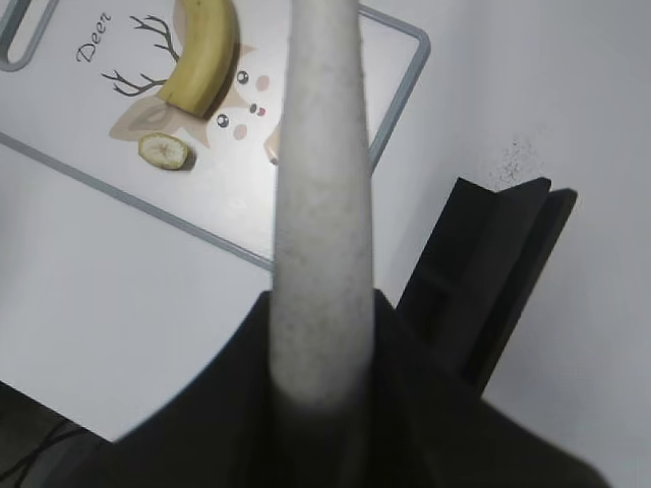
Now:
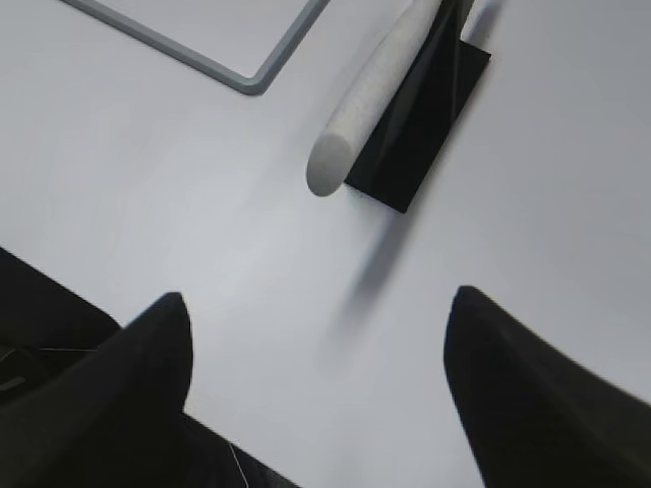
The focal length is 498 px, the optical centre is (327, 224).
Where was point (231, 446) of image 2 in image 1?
out of view
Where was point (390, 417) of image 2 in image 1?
out of view
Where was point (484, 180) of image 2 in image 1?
[545, 364]
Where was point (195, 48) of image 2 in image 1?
[252, 247]
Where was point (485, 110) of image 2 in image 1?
[547, 286]
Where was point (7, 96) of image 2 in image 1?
[98, 310]
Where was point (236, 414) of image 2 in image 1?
out of view
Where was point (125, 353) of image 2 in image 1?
on the gripper
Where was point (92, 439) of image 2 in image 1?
on the gripper
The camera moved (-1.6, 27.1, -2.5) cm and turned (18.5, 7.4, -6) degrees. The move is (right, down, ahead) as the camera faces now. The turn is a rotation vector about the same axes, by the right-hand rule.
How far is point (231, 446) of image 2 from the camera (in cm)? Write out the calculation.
Same point in image 1: out of view, so can't triangulate
Estimated depth ≈ 31.0 cm
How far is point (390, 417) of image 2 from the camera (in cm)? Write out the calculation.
Same point in image 1: out of view, so can't triangulate
Estimated depth ≈ 31.2 cm
